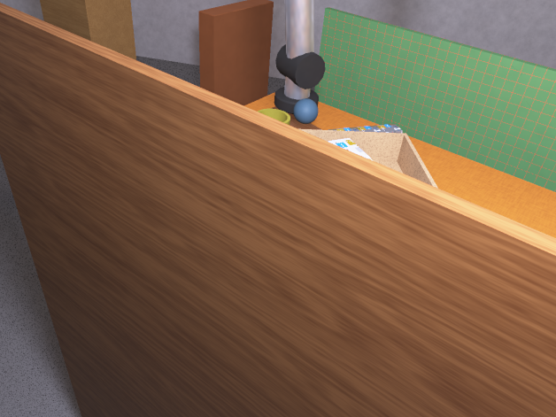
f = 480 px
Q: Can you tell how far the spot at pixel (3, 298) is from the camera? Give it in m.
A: 1.91m.
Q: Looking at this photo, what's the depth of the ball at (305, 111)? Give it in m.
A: 1.24m.
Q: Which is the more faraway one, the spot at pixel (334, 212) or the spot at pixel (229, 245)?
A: The spot at pixel (229, 245).
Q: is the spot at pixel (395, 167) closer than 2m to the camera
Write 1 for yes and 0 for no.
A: 1
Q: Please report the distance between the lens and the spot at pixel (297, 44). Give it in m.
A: 1.23m.
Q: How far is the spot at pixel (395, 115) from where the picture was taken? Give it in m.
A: 1.50m.
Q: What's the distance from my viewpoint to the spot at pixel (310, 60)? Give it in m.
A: 1.25m.
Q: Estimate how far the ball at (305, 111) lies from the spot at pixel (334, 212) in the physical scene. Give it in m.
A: 0.86m.
